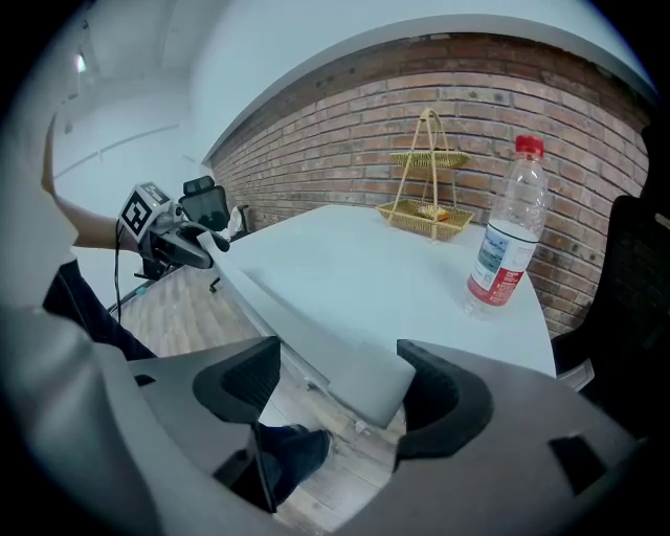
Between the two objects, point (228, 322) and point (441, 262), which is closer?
point (441, 262)

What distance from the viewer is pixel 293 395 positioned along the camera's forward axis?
68.4 cm

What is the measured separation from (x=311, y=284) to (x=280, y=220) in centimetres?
111.6

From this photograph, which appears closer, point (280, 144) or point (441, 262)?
point (441, 262)

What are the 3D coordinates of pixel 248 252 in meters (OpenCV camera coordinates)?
(-0.248, -0.030, 0.417)

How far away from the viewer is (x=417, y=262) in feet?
0.996

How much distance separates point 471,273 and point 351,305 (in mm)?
177

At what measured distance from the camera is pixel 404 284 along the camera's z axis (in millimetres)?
255

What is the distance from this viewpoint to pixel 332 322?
207mm

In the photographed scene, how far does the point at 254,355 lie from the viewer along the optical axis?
6.4cm

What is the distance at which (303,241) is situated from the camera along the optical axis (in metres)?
0.444

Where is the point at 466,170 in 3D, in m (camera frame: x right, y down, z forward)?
(0.437, -0.313, 0.398)

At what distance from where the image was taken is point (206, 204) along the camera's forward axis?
1383 millimetres

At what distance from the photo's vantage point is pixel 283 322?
96mm

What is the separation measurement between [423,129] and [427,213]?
313 mm

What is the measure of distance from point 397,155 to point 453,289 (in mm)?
362

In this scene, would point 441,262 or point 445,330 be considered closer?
point 445,330
